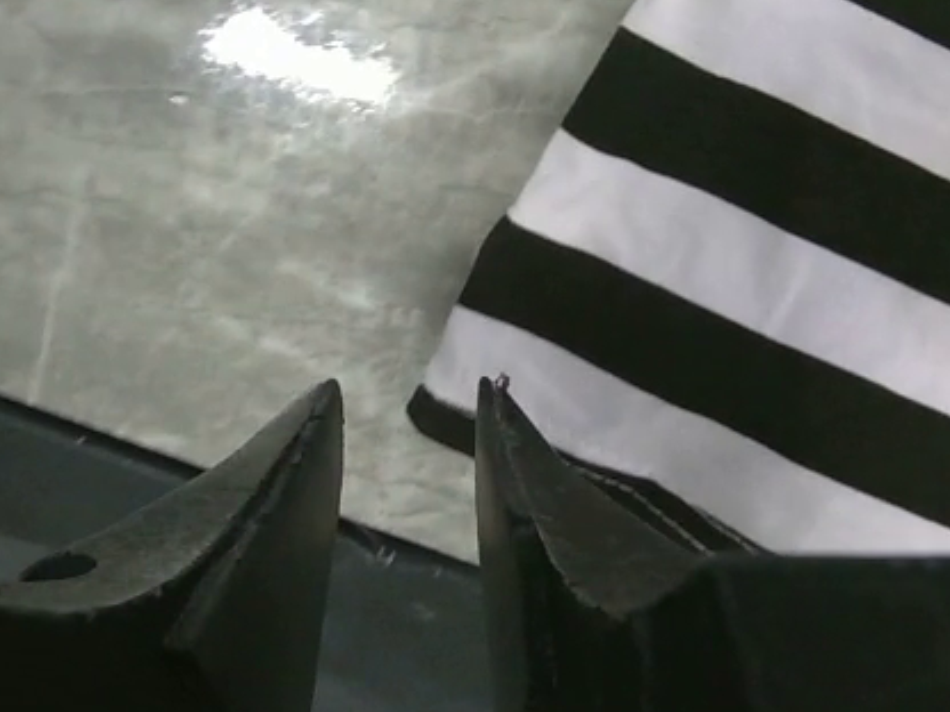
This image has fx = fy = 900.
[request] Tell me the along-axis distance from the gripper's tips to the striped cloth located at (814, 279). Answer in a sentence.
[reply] Looking down the gripper's axis, the fingertips are behind the striped cloth located at (814, 279) by 0.028 m.
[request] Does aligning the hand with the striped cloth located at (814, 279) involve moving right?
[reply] Yes.
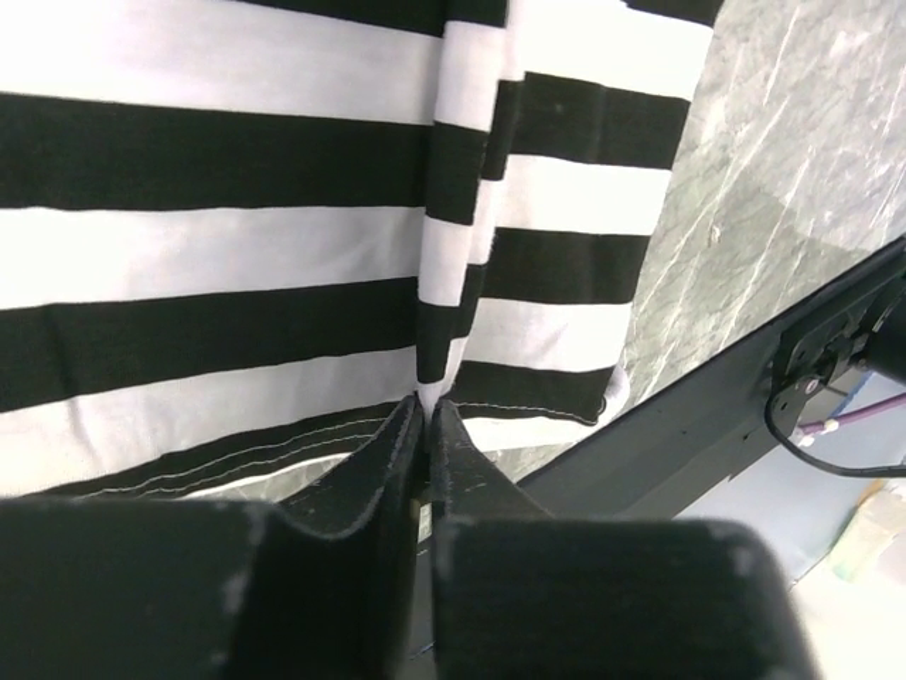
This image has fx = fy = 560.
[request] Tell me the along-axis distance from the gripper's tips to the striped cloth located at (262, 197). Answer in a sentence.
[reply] Looking down the gripper's axis, the fingertips are behind the striped cloth located at (262, 197) by 0.016 m.
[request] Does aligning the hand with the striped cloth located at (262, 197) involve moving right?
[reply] No.
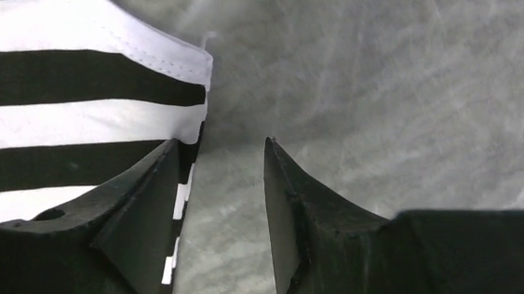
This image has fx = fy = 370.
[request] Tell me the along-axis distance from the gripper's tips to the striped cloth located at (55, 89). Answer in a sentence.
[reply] Looking down the gripper's axis, the fingertips are behind the striped cloth located at (55, 89) by 0.008 m.
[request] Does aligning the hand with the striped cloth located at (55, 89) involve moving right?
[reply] No.
